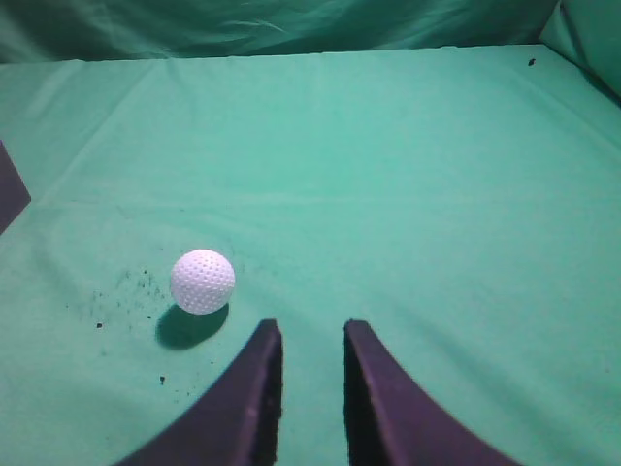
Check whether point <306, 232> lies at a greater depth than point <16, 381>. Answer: Yep.
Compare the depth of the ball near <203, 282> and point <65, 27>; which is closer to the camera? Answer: The ball near <203, 282>.
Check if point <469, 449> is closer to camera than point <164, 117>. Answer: Yep.
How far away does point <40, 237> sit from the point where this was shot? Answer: 373 mm.
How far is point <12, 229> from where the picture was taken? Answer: 384 mm.
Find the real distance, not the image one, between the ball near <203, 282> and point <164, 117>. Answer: 305 mm.
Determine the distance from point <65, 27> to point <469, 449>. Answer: 782 mm.
